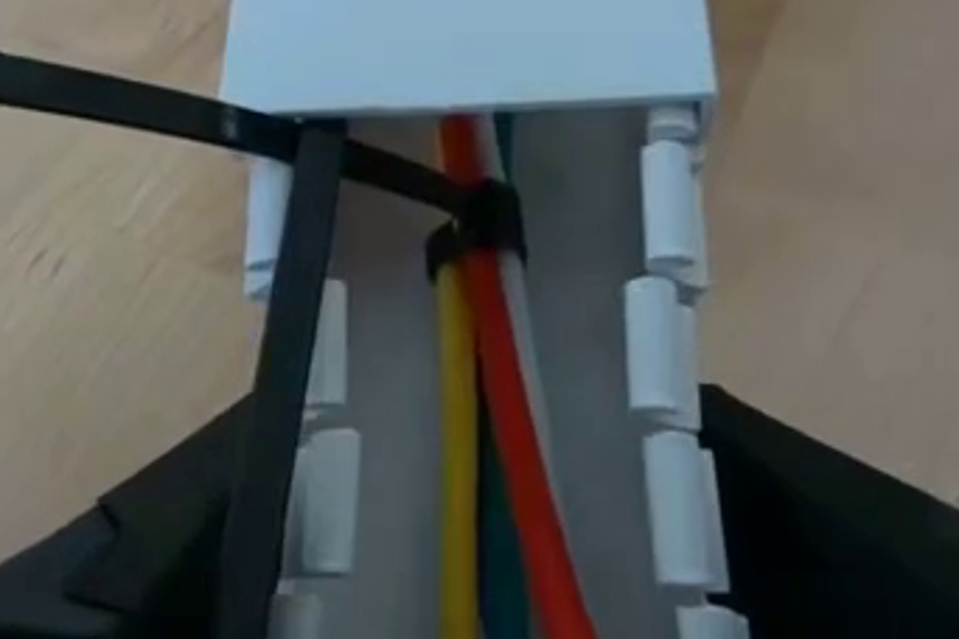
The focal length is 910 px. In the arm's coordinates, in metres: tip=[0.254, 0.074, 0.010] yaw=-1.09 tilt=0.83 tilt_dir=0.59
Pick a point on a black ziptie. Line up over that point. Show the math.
Black ziptie: pixel (281, 438)
Where the gripper would land: (497, 435)
Error right in the picture ~ -0.016 m
Error up in the picture ~ -0.012 m
Picture right, in the arm's axes = (cos(yaw), sin(yaw)) = (cos(-1.09), sin(-1.09)) = (0.462, -0.887)
Picture up, in the arm's axes = (-sin(yaw), cos(yaw)) = (0.887, 0.462)
Move = error right * picture right + error up * picture up = -0.016 * (0.462, -0.887) + (-0.012) * (0.887, 0.462) = (-0.018, 0.009) m
New position = tip + move = (0.254, 0.074) + (-0.018, 0.009) = (0.236, 0.083) m
Distance to move = sqrt((-0.018)**2 + 0.009**2) = 0.02012 m
Already lined up (within 0.02 m)? 0.02012 >= 0.02, so no
